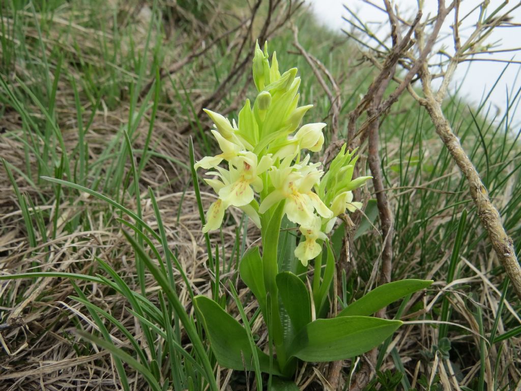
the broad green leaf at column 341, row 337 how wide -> 19 millimetres
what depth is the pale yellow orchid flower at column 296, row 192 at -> 226 millimetres
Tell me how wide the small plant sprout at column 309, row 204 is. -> 75 millimetres
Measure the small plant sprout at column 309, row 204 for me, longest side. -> 161 millimetres
